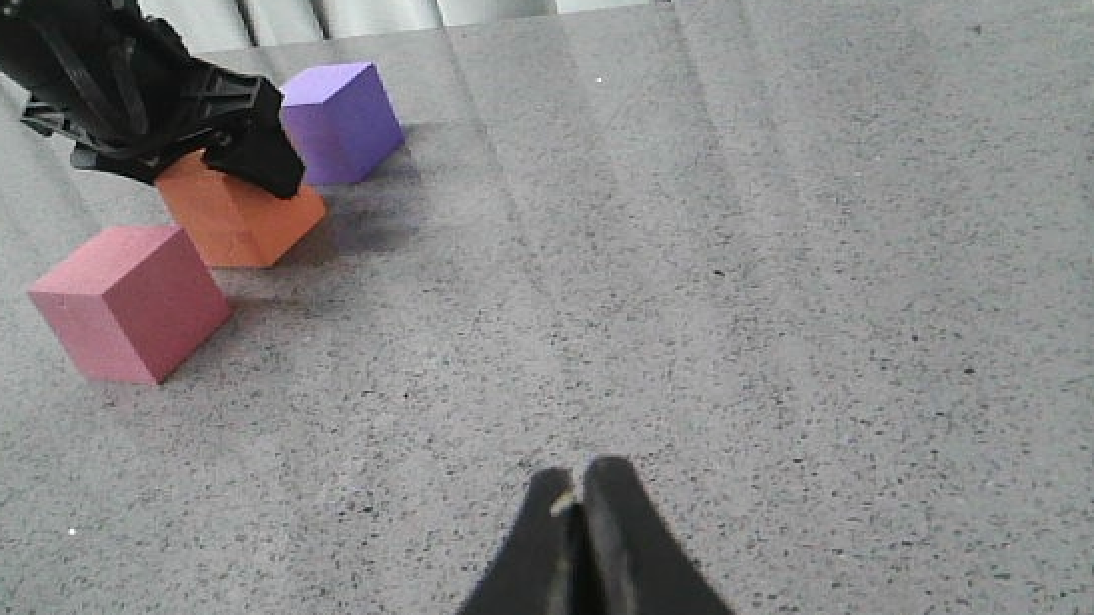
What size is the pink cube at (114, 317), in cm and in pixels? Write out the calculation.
Physical size ≈ 8.0 cm
Edge pixels: (67, 349), (200, 260)
Size in pixels = √((200 − 67)² + (349 − 260)²) = 160 px
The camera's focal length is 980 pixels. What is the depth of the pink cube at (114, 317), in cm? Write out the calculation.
Distance from the camera = focal length × physical size / size in pixels = 980 × 8.0 / 160 = 49.0 cm
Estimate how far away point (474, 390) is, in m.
0.43
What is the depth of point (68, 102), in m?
0.47
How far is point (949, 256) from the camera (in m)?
0.42
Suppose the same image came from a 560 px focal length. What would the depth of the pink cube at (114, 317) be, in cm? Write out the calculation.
Distance from the camera = focal length × physical size / size in pixels = 560 × 8.0 / 160 = 28.0 cm
